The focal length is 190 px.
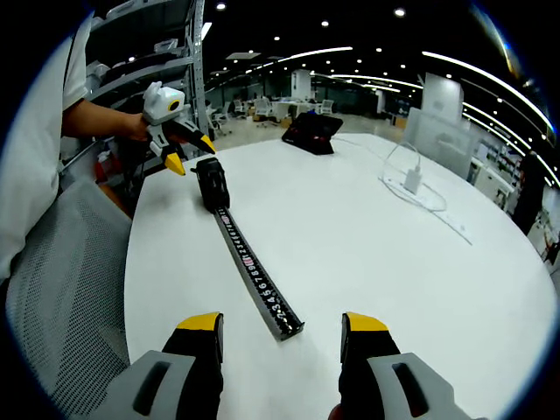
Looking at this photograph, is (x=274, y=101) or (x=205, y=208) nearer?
(x=205, y=208)

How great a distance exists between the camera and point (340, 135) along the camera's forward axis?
784 mm

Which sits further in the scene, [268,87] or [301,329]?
[268,87]

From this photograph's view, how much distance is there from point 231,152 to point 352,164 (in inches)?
15.15

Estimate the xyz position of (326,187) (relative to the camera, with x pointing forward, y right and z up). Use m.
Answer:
(0.379, 0.092, 0.074)

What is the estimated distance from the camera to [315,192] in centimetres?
36.4

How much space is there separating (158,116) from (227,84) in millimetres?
5928

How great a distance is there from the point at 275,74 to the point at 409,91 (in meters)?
4.28

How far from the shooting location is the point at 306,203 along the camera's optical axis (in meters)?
0.33

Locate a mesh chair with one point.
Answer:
[61, 290]

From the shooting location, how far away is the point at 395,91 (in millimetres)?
3869

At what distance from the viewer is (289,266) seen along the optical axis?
0.23 meters

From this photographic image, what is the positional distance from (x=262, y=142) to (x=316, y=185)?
371 millimetres

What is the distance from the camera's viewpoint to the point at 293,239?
0.865 ft

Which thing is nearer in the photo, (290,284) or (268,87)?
(290,284)

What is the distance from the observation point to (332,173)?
43.5cm

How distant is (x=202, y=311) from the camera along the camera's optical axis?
0.17 metres

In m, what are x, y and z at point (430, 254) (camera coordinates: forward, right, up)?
(0.233, 0.244, -0.052)
